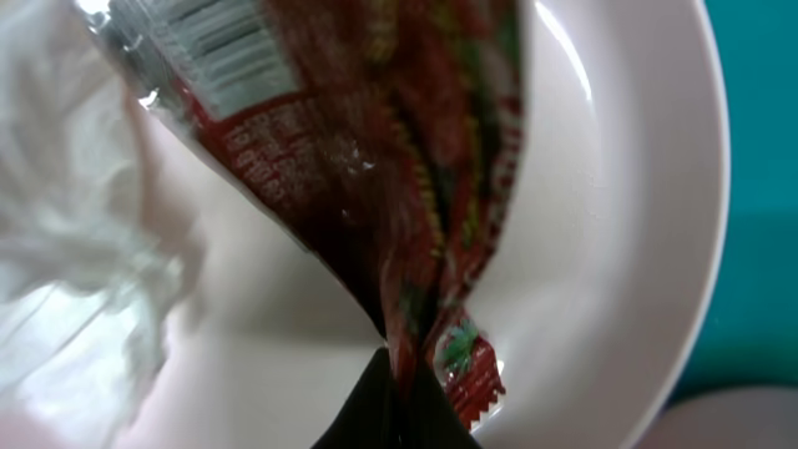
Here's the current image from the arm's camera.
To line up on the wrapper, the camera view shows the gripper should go up.
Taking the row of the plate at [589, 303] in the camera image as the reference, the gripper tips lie below it.
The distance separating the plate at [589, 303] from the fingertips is 5.2 centimeters.
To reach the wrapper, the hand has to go left.
